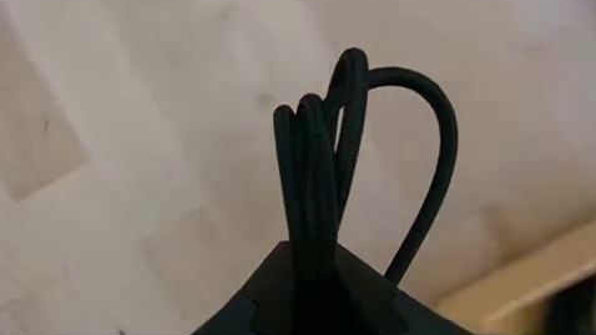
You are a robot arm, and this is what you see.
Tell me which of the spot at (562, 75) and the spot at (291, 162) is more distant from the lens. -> I think the spot at (562, 75).
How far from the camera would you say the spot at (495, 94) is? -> 22.1 cm, roughly.
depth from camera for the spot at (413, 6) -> Maybe 21.6 cm.
